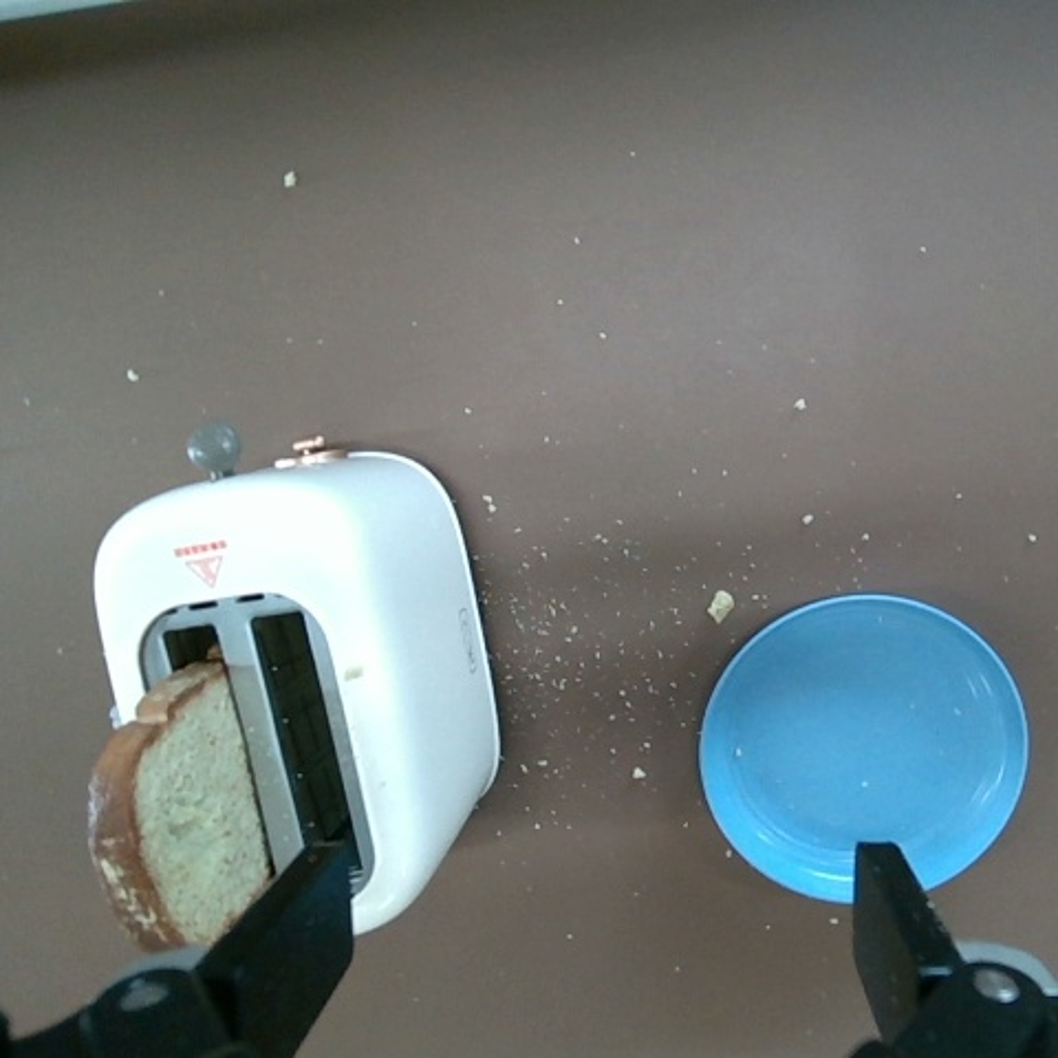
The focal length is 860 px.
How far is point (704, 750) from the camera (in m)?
0.52
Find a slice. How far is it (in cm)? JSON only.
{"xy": [179, 854], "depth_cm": 33.8}
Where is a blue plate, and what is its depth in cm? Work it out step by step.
Location: (865, 721)
Endpoints: (701, 774), (1023, 718)
Size in the image = √((1023 − 701)² + (774 − 718)²) = 327 px
Actual size ≈ 19.8 cm
Depth = focal length × actual size ÷ size in the image = 860 × 19.8 ÷ 327 = 52.1 cm
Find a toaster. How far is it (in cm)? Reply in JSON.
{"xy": [316, 567], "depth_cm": 37.1}
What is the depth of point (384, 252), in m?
0.51
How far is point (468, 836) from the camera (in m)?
0.56
